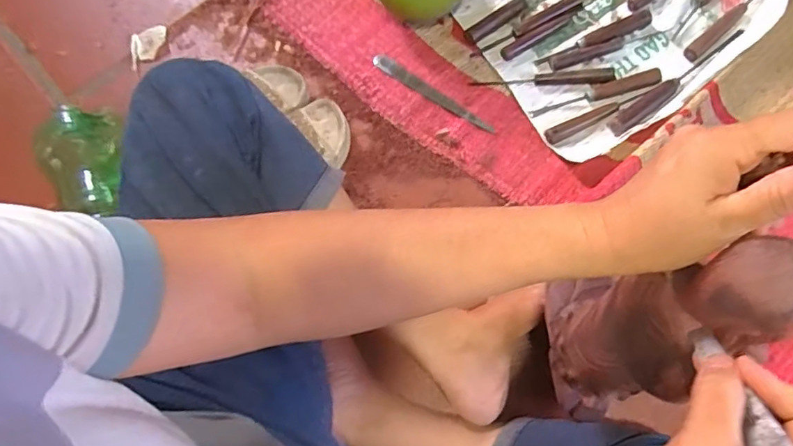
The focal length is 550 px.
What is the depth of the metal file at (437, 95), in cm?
76.1
